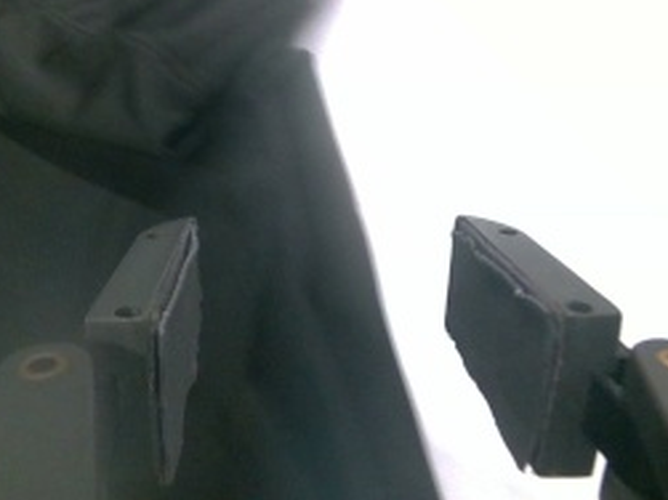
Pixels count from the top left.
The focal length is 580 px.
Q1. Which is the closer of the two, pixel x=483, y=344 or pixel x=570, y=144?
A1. Pixel x=483, y=344.

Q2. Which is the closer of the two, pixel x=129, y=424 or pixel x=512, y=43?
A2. Pixel x=129, y=424.

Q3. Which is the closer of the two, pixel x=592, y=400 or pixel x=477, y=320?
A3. Pixel x=592, y=400.

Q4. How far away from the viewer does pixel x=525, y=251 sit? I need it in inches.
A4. 3.6 inches.

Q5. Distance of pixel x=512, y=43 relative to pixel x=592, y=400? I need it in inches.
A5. 6.6 inches.

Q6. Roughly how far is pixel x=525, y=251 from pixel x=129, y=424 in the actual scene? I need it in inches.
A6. 2.4 inches.

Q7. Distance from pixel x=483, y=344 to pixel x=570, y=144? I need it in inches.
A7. 4.6 inches.

